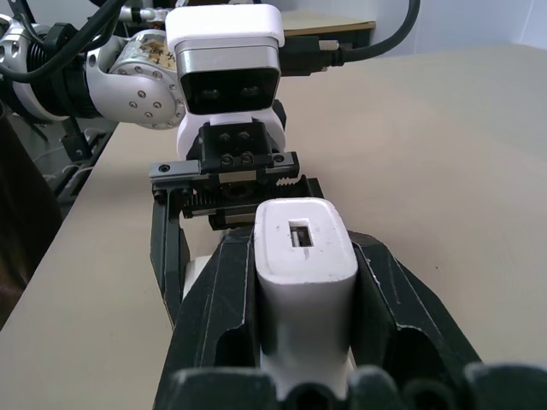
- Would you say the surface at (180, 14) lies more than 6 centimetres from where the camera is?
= yep
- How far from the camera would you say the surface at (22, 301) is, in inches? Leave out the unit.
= 8.6
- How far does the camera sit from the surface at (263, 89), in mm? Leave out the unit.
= 161
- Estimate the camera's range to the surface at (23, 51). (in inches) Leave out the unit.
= 9.0
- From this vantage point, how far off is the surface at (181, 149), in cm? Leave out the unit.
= 21.1
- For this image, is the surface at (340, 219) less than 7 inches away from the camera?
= yep
